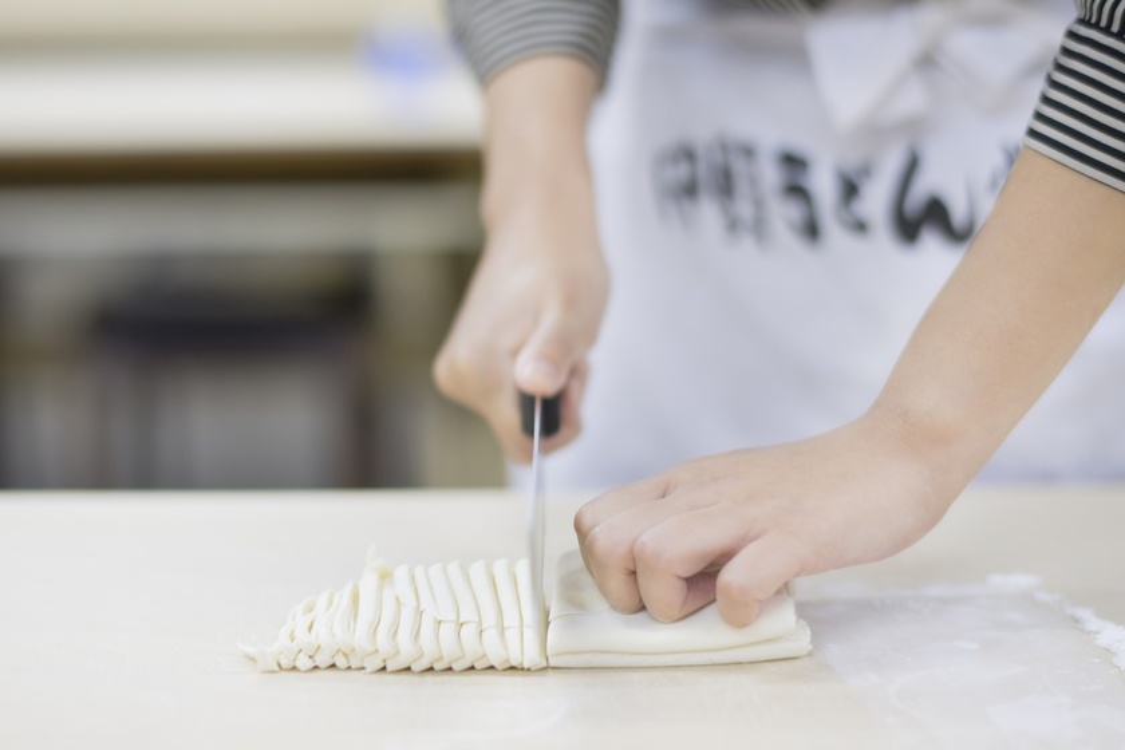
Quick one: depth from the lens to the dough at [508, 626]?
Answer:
about 24.1 in
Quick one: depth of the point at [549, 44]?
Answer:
about 33.4 in
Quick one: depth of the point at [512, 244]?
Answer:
about 32.5 in
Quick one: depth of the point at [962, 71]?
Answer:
about 32.8 in
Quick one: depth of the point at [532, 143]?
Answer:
about 33.0 in
